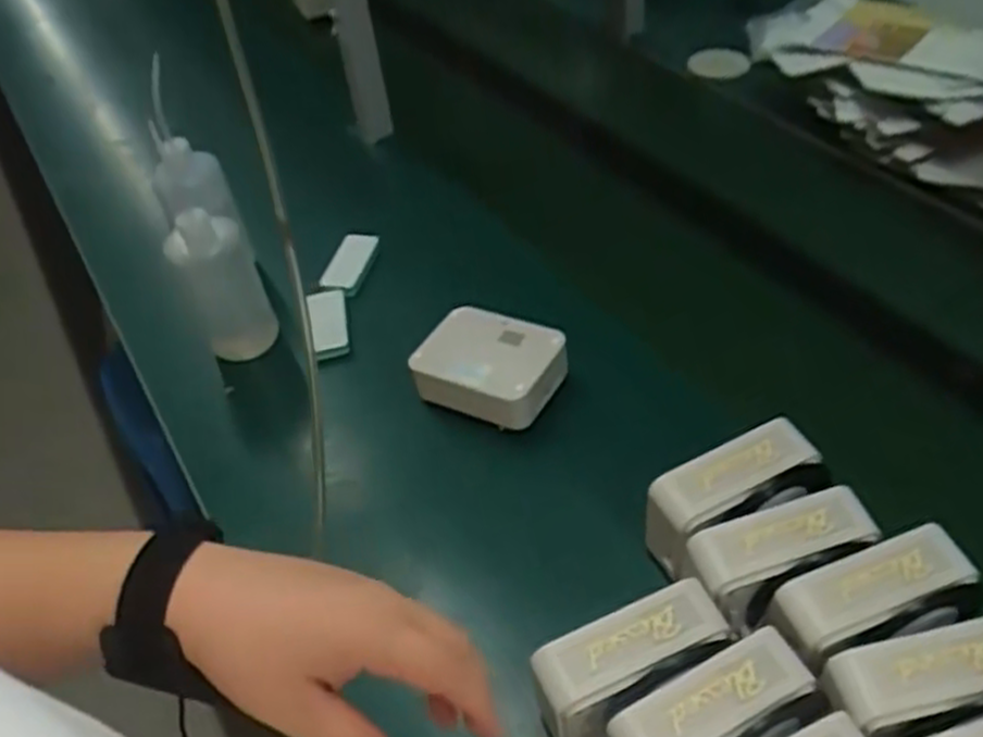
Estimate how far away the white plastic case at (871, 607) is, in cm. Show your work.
Edges: (784, 637), (970, 560)
Real size ≈ 13.1 cm
Size in the image = √((970 − 784)² + (637 − 560)²) = 201 px
Focal length ≈ 850 px
Depth = focal length × real size / size in the image = 850 × 13.1 / 201 = 55.4 cm
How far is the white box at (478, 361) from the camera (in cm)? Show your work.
Edges: (421, 343), (556, 392)
Real size ≈ 13.5 cm
Size in the image = √((556 − 421)² + (392 − 343)²) = 144 px
Depth = focal length × real size / size in the image = 850 × 13.5 / 144 = 79.7 cm
